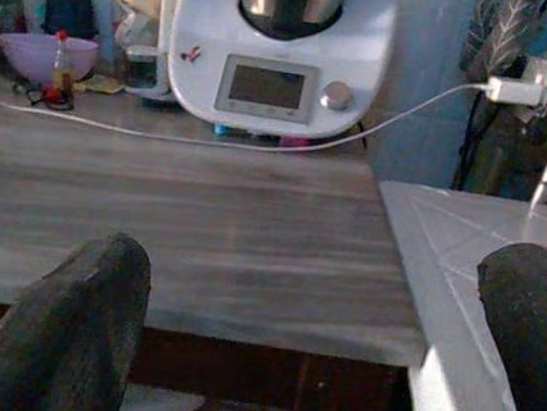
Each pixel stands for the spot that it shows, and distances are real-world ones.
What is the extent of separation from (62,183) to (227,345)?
23.6 cm

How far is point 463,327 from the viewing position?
32.6 centimetres

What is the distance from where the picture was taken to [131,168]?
1.645 feet

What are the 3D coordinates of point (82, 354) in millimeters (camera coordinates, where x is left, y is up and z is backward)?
(25, -20, -68)

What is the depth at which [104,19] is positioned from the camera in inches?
35.67

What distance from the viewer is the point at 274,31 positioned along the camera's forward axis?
27.08 inches

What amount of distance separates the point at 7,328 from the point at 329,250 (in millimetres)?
333

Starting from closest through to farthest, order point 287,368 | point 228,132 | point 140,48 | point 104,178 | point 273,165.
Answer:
1. point 287,368
2. point 104,178
3. point 273,165
4. point 228,132
5. point 140,48

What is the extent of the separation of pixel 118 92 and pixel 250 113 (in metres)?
0.28

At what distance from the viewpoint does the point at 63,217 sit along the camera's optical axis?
0.38m

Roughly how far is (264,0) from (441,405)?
572mm

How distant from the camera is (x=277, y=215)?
0.44 metres

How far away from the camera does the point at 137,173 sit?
0.49 metres

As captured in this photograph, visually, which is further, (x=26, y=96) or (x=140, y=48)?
(x=140, y=48)

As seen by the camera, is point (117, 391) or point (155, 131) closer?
point (117, 391)

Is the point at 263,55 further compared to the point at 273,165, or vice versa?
the point at 263,55

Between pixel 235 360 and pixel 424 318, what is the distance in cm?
12.5

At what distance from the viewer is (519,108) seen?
28.04 inches

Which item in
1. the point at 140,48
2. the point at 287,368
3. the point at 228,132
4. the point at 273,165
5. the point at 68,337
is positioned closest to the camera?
the point at 68,337

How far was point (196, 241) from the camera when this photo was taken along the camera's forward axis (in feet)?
1.23

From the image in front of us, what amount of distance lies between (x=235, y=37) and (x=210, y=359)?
1.623ft

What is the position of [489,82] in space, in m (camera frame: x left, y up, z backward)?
(-0.284, 0.161, -0.682)

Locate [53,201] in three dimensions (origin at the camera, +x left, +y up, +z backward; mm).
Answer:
(172, 3, -405)
